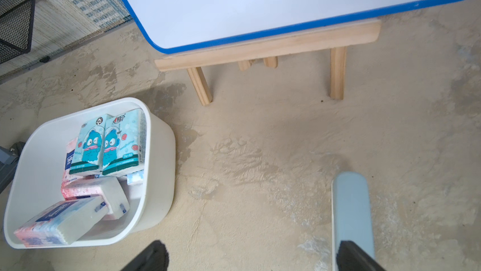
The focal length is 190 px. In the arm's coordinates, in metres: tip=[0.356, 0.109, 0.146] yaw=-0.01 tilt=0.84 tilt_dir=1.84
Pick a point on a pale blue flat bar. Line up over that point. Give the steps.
Pale blue flat bar: pixel (352, 206)
Going straight down, the gripper lands at: (286, 233)
Offset right in the picture: about 0.064 m
Offset up in the picture: about 0.025 m
Picture right, in the arm's axes = (cos(yaw), sin(yaw)) = (cos(-0.01), sin(-0.01)) = (1.000, -0.010)
Picture up, in the arm's axes = (-sin(yaw), cos(yaw)) = (0.010, 1.000)
Move = offset right * picture right + offset up * picture up = 0.064 * (1.000, -0.010) + 0.025 * (0.010, 1.000) = (0.064, 0.024) m
Goal = tip + move = (0.356, 0.109) + (0.064, 0.024) = (0.420, 0.133) m
Distance to move = sqrt(0.064^2 + 0.024^2) = 0.068 m
Lined up before moving (within 0.02 m)? 0.068 >= 0.02, so no
